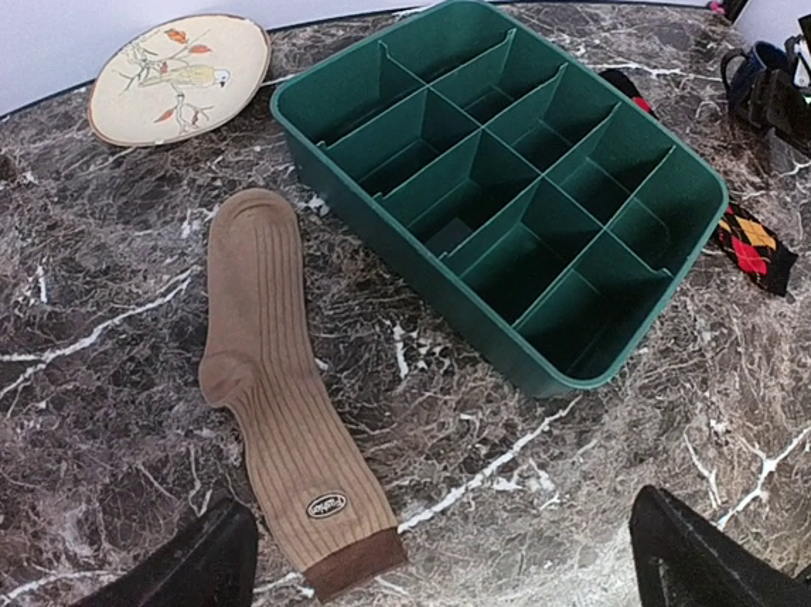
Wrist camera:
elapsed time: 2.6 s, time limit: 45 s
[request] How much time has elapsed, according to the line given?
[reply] 2.6 seconds
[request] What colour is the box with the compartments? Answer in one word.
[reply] Green
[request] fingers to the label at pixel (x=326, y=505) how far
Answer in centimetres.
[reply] 23.0
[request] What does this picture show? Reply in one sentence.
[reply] A ribbed sock lies on a dark marbled surface beside a divided organizer box, with a round plate decorated with a bird and another patterned sock partly hidden behind the box.
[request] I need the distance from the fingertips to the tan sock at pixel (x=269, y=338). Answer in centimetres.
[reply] 26.9
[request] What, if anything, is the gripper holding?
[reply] The gripper isn't holding anything.
